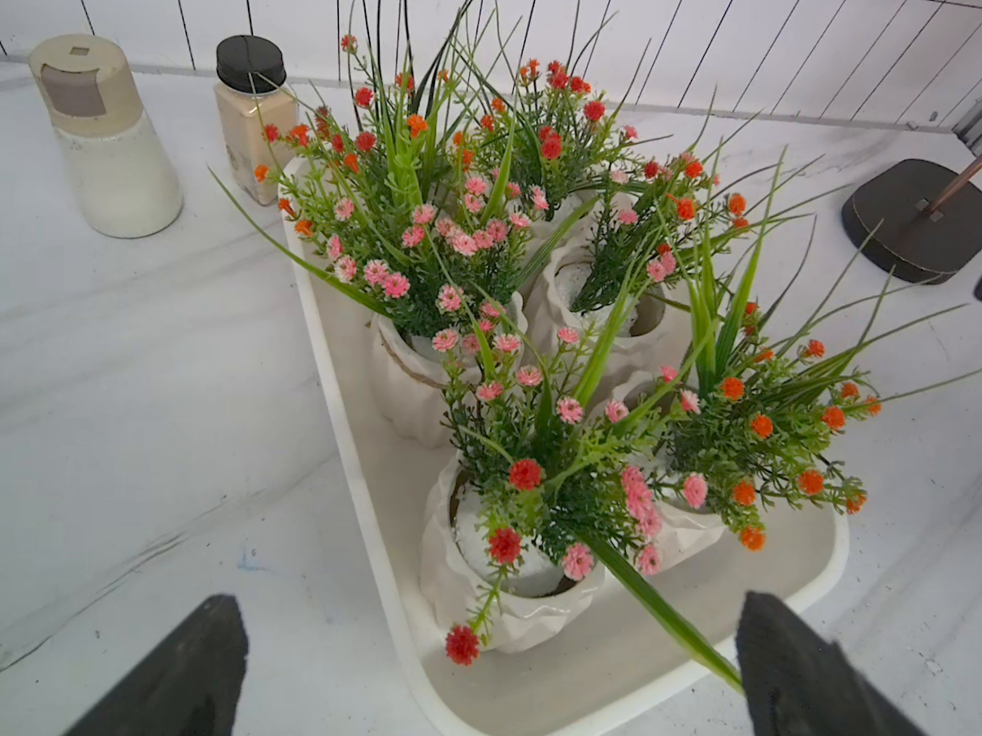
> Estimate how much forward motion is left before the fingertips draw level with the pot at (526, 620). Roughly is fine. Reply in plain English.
Looks like 9 cm.
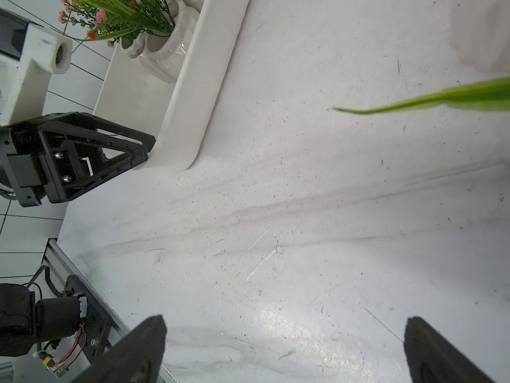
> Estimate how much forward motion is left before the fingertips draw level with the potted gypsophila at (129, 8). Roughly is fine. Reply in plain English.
Looks like 35 cm.
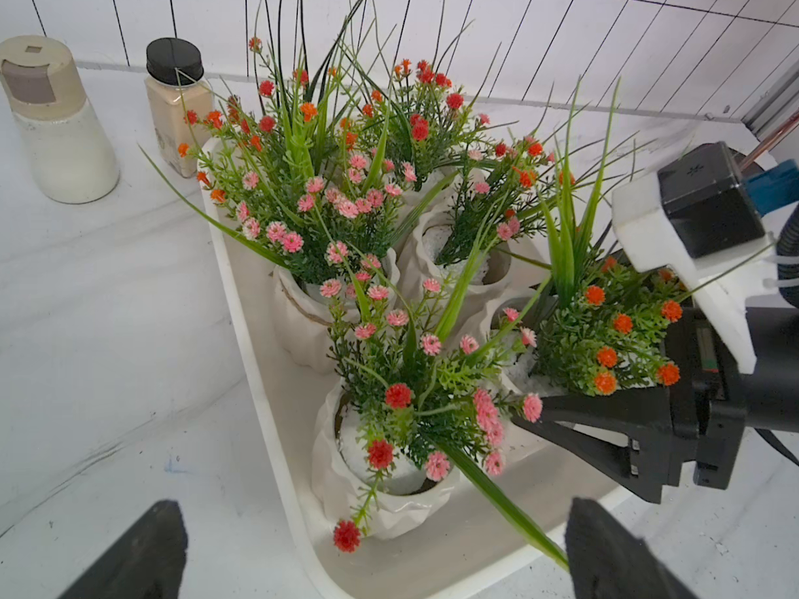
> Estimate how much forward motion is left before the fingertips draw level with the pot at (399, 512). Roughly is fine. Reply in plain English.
Looks like 9 cm.
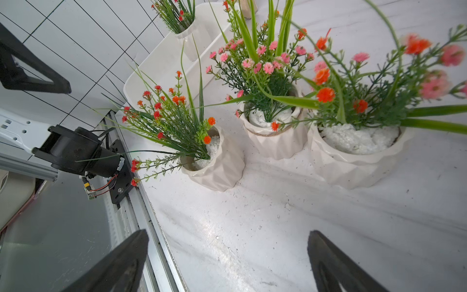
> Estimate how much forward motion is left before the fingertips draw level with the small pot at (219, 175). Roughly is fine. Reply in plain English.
Looks like 13 cm.
